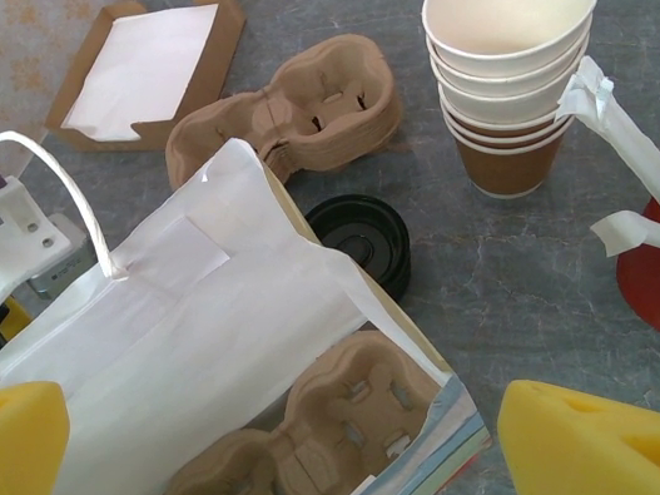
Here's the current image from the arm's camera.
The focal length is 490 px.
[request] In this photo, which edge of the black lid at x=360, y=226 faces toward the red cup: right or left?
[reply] right
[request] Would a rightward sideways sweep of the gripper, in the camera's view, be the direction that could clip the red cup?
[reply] yes
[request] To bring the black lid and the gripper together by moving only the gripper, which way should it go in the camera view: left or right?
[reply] right
